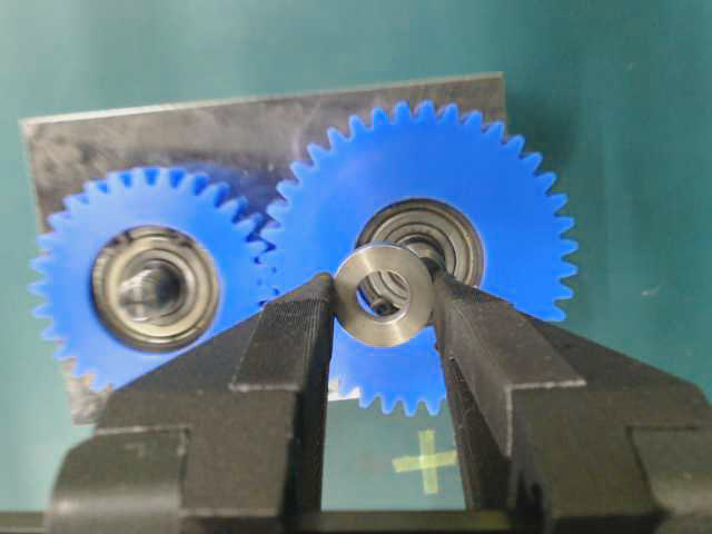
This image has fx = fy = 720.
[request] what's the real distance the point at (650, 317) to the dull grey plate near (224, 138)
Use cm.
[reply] 16.2
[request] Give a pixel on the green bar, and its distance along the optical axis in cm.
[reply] Not in view
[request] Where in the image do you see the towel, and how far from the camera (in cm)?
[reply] Not in this picture
